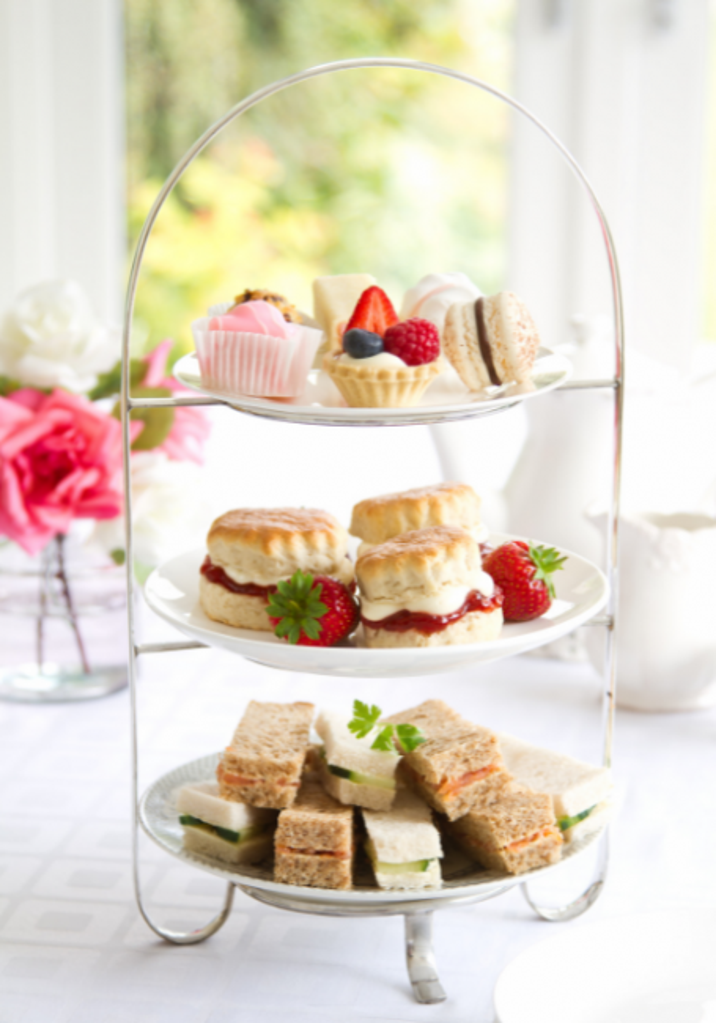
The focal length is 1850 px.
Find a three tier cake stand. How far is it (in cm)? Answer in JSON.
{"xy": [342, 664], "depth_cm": 75.7}
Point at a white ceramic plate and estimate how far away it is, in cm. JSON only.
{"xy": [359, 658], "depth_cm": 75.2}
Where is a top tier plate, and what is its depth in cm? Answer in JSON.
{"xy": [420, 414], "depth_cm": 73.8}
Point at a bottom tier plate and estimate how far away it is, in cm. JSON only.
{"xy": [343, 902], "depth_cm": 78.7}
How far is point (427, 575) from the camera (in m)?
0.767
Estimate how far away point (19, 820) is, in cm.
92.8
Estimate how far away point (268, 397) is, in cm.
77.9
